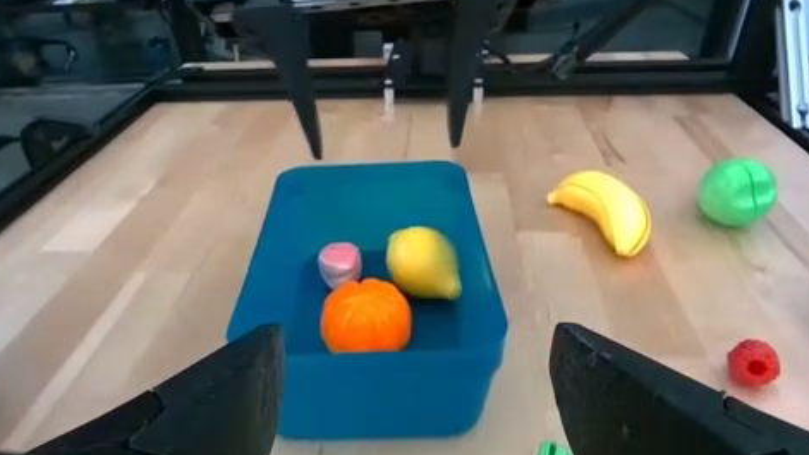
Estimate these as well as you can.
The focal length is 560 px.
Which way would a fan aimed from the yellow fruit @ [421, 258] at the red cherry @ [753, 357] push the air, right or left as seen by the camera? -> right
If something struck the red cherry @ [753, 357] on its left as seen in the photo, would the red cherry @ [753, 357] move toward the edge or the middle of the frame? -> the edge
